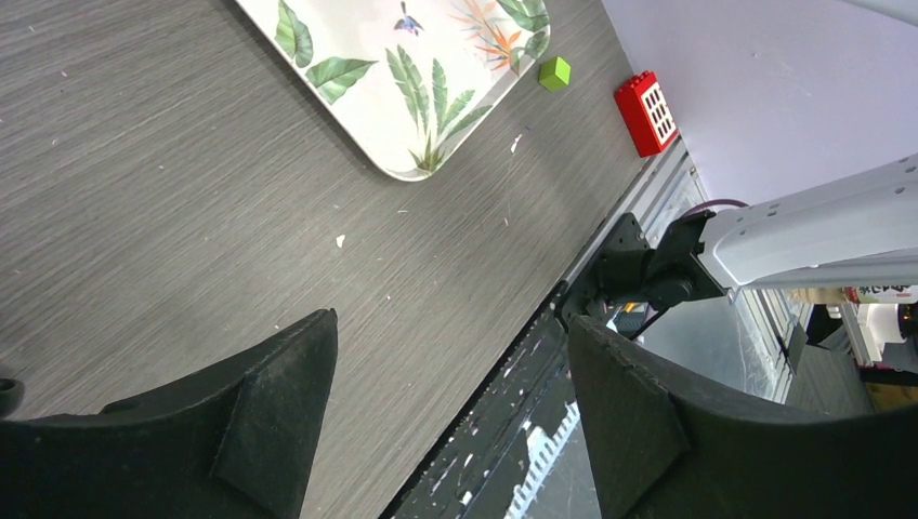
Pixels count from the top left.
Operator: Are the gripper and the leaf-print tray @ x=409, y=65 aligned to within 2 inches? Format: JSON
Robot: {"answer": false}
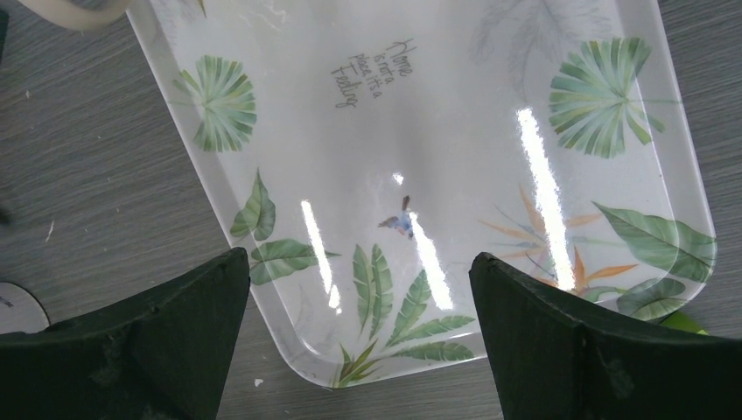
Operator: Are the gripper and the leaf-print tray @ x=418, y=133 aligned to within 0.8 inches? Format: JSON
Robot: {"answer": false}
